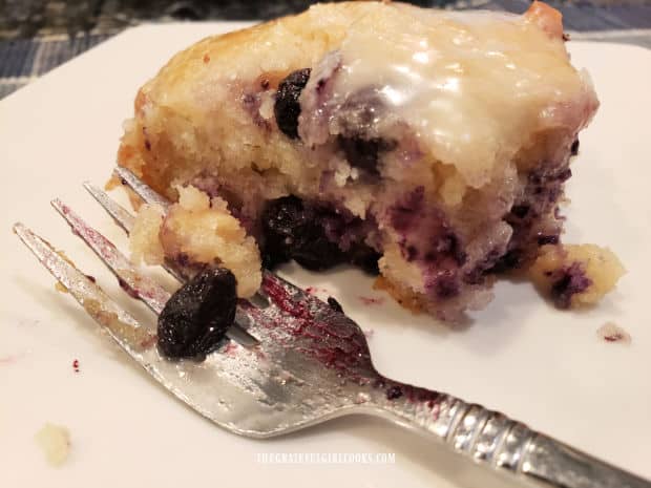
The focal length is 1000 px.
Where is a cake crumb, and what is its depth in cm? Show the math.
Location: (575, 273)
Opposite edges: (529, 274), (625, 272)
Apparent size = √((625 − 529)² + (274 − 272)²) = 96 px
Real size ≈ 1.6 cm
Distance = focal length × real size / apparent size = 1000 × 1.6 / 96 = 16.7 cm
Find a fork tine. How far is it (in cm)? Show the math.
Location: (168, 267)
Opposite edges: (88, 183), (252, 344)
Apparent size = √((252 − 88)² + (344 − 183)²) = 230 px
Real size ≈ 4.0 cm
Distance = focal length × real size / apparent size = 1000 × 4.0 / 230 = 17.4 cm
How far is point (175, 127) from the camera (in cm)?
17.5
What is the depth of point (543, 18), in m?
0.169
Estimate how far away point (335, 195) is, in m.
0.170
